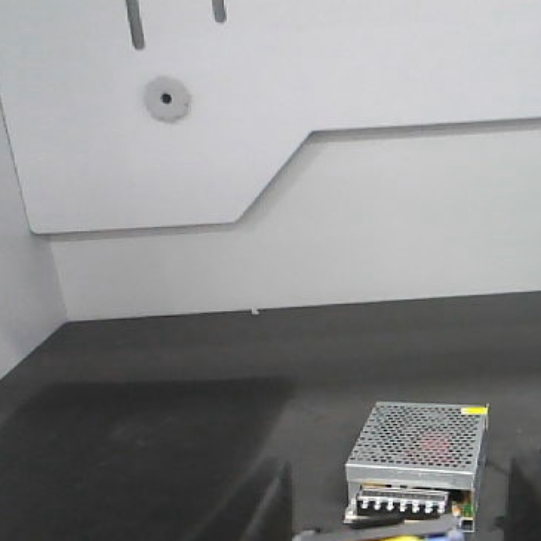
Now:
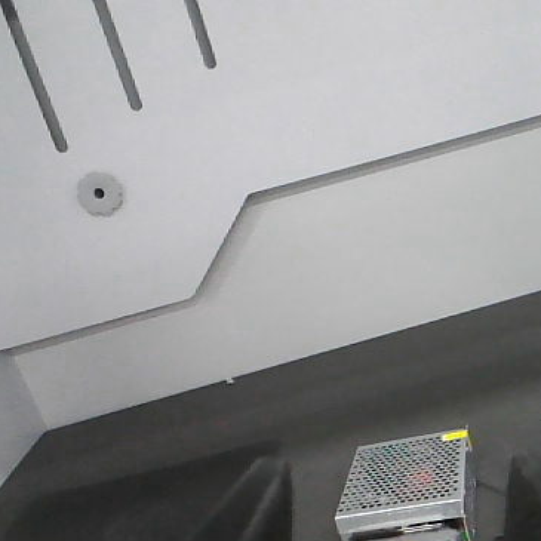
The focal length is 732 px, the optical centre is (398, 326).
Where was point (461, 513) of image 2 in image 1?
[470, 486]
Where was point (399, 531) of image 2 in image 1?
[407, 493]
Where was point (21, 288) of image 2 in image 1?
[71, 177]
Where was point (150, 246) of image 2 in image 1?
[205, 162]
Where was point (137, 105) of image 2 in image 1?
[220, 18]
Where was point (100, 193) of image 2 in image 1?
[167, 99]
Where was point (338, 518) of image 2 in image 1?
[349, 465]
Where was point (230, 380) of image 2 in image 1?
[255, 311]
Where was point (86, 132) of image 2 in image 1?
[166, 35]
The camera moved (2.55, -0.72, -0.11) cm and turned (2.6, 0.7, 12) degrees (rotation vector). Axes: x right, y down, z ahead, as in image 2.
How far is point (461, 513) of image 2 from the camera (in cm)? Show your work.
Same point in image 1: (470, 486)
Lens distortion: small
Corrected for the turn = (470, 486) rotated by (-2.6, -0.7, -12) degrees = (497, 503)
Parallax in x = 497 − 461 = 36 px
Pixels from centre = 497 − 398 = 99 px
Depth = (focal length × move right − pixels from centre × move ahead) ÷ parallax = (732 × 2.55 − 99 × (-0.11)) ÷ 36 = (1866.6 − (-10.89)) ÷ 36 = 1877.49 ÷ 36 = 52.2 cm
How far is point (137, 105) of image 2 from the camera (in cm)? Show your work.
Same point in image 1: (220, 18)
Lens distortion: small
Corrected for the turn = (220, 18) rotated by (-2.6, -0.7, -12) degrees = (158, 99)
Parallax in x = 158 − 137 = 21 px
Pixels from centre = 158 − 398 = -240 px
Depth = (focal length × move right − pixels from centre × move ahead) ÷ parallax = (732 × 2.55 − (-240) × (-0.11)) ÷ 21 = (1866.6 − 26.4) ÷ 21 = 1840.2 ÷ 21 = 87.6 cm
